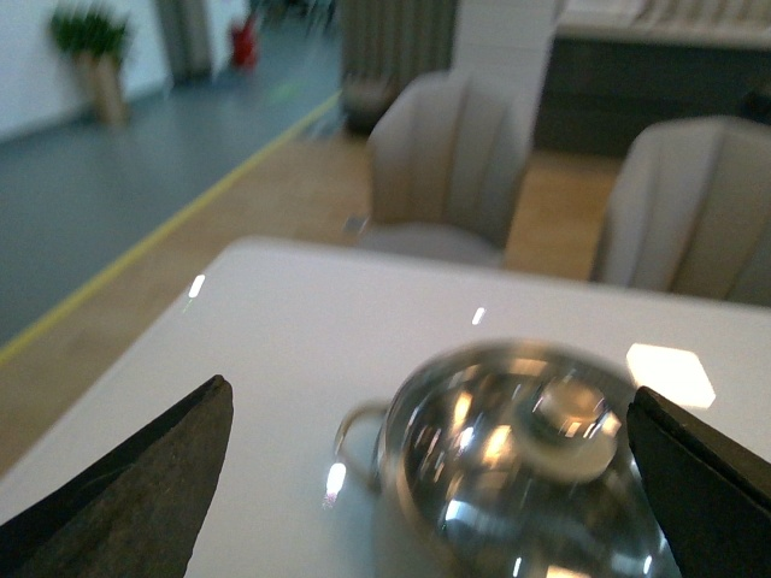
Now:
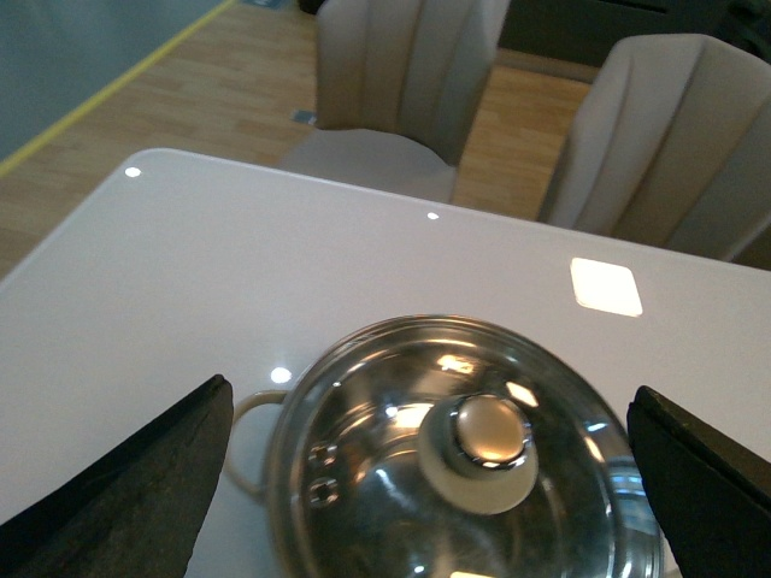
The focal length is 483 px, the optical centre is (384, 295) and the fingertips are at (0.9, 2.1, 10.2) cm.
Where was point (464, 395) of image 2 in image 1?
[544, 384]
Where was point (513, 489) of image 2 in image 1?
[596, 455]
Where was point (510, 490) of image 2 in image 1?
[593, 456]
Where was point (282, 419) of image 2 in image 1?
[387, 420]
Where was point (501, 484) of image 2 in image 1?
[585, 450]
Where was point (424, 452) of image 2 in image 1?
[518, 429]
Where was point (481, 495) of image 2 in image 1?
[569, 460]
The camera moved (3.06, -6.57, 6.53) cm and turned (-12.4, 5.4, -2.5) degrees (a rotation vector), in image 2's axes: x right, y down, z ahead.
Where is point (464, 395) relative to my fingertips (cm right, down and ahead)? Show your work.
In image 1: (544, 384)
Lens distortion: small
With the camera's turn undone = (544, 384) rotated by (12.4, -5.4, 2.5) degrees = (491, 283)
Parallax in y = 283 - 395 = -112 px
Pixels from centre = 283 - 295 = -12 px
Depth = (focal length * move down - pixels from centre * move ahead) / parallax = (483 * (-6.57) - (-12) * 6.53) / (-112) = (-3173.31 - (-78.36)) / (-112) = -3094.95 / (-112) = 27.6 cm
Right of the camera = (x - centre x) * depth / focal length = (464 - 384) * 27.6 / 483 = 4.6 cm
Down from the camera = (y - centre y) * depth / focal length = (395 - 295) * 27.6 / 483 = 5.7 cm
From the fingertips = (right, down, depth) - fingertips = (4.6, 5.7, 27.6) - (0.9, 2.1, 10.2) = (3.7, 3.6, 17.4) cm
Is that point where the fingertips would close? no
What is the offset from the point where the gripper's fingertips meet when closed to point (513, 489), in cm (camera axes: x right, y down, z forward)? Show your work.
In image 1: (596, 455)
Lens distortion: small
With the camera's turn undone = (596, 455) rotated by (12.4, -5.4, 2.5) degrees = (531, 349)
Parallax in y = 349 - 489 = -140 px
Pixels from centre = 349 - 295 = 54 px
Depth = (focal length * move down - pixels from centre * move ahead) / parallax = (483 * (-6.57) - 54 * 6.53) / (-140) = (-3173.31 - 352.62) / (-140) = -3525.93 / (-140) = 25.2 cm
Right of the camera ≈ 6.8 cm
Down from the camera ≈ 10.2 cm
From the fingertips = (right, down, depth) - fingertips = (6.8, 10.2, 25.2) - (0.9, 2.1, 10.2) = (5.9, 8.1, 15.0) cm
Is that point where the fingertips would close? no
